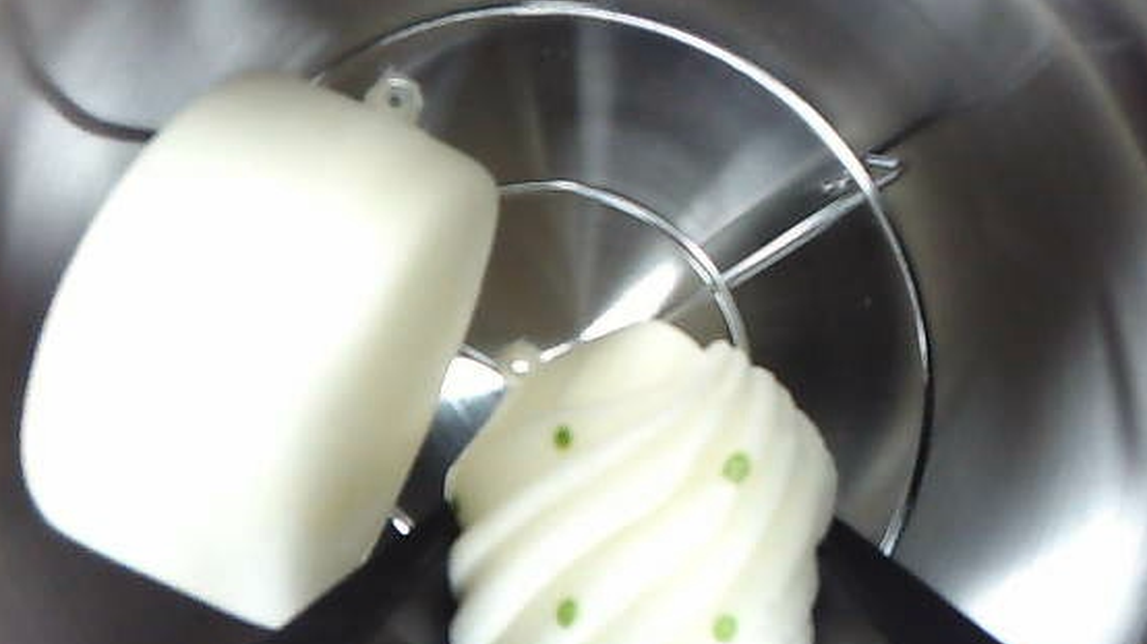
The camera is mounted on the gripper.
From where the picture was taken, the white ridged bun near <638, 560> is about 0.108 m away.
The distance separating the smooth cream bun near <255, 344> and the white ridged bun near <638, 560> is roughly 0.049 m.
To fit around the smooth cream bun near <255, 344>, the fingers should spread 0.042 m.
